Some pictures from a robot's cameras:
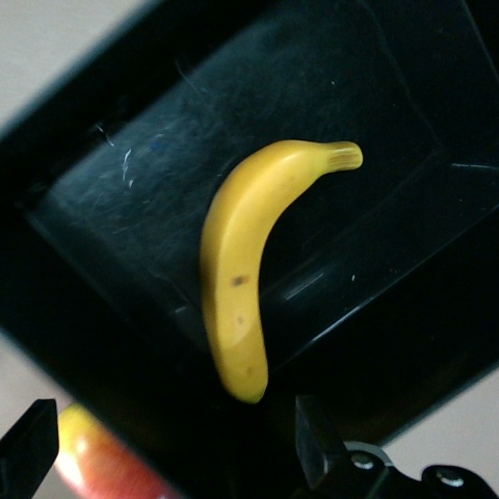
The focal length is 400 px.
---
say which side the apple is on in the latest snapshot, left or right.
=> left
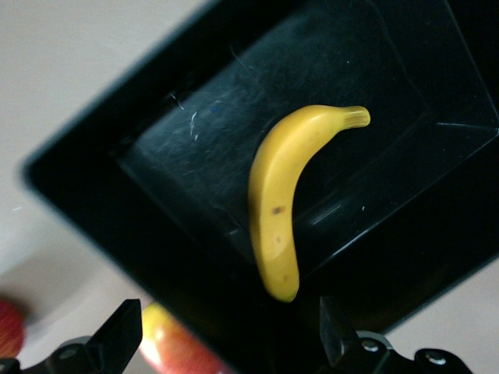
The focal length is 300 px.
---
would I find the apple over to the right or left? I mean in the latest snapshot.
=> left
